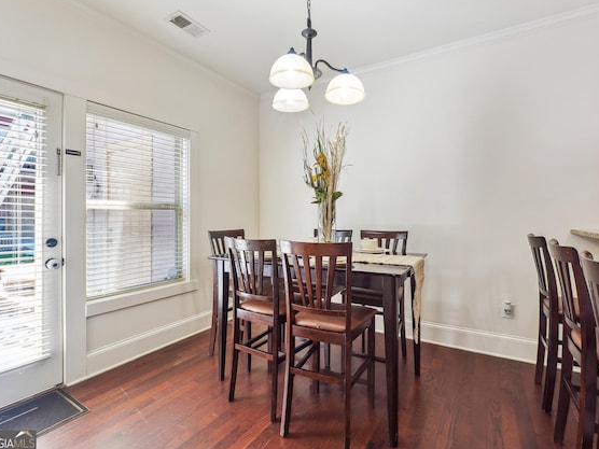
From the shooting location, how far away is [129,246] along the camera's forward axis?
8.99 ft

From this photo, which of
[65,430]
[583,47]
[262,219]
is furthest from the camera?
[262,219]

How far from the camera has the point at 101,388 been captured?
2.24 metres

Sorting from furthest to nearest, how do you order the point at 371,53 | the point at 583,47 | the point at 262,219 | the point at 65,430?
the point at 262,219
the point at 371,53
the point at 583,47
the point at 65,430

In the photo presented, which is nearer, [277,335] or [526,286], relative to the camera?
[277,335]

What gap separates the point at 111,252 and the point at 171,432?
1.51m

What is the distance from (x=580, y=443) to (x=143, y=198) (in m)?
3.24

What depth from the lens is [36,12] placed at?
2140 millimetres

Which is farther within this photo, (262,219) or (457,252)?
(262,219)

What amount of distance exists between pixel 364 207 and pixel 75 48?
9.03ft

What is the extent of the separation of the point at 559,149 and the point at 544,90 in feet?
1.62

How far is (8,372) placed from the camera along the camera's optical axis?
6.68 feet

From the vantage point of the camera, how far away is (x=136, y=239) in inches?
110

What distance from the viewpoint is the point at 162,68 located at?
2918 mm

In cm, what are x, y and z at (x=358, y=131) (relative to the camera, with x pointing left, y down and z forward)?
(-64, -100, 331)

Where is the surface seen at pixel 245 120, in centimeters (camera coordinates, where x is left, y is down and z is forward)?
(67, -129, 386)

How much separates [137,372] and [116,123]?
79.1 inches

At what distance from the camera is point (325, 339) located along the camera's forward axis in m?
1.67

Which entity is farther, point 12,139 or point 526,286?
point 526,286

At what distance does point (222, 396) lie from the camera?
2.08 m

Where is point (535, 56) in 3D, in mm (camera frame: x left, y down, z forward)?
(-1946, -1381, 2453)

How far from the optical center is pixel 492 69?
8.61 feet

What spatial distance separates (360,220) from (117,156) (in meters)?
2.32
